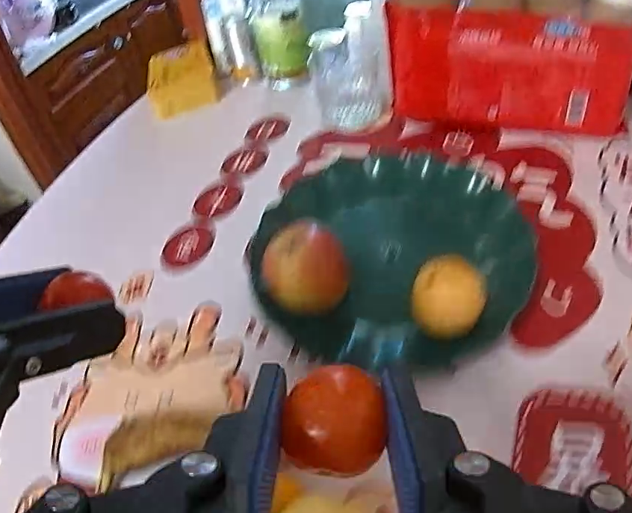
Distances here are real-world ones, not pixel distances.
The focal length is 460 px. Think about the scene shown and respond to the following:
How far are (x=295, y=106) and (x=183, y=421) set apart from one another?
0.449m

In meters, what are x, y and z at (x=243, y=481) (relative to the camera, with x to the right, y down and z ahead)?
(-0.014, 0.041, 0.076)

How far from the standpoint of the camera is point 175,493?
0.070 m

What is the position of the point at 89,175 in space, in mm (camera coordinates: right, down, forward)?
(-321, -115, 583)

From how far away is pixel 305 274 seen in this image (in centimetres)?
32.7

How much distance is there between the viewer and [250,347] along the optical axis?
358mm

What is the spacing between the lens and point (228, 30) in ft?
2.010

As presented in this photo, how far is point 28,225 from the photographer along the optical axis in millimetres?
536

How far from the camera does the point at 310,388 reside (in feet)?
0.358

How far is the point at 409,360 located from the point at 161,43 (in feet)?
5.890

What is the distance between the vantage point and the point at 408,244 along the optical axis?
1.282 ft

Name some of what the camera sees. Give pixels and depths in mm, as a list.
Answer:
- yellow orange (447, 296): 300 mm
- green plate (488, 192): 396 mm
- blushed apple (305, 264): 327 mm

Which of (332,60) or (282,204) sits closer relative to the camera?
(282,204)

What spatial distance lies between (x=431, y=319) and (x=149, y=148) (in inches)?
18.32

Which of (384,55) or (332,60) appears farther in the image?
(332,60)

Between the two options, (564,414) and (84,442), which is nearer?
(564,414)

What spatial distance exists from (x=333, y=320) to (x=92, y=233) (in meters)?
0.320

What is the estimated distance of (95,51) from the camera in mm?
1358
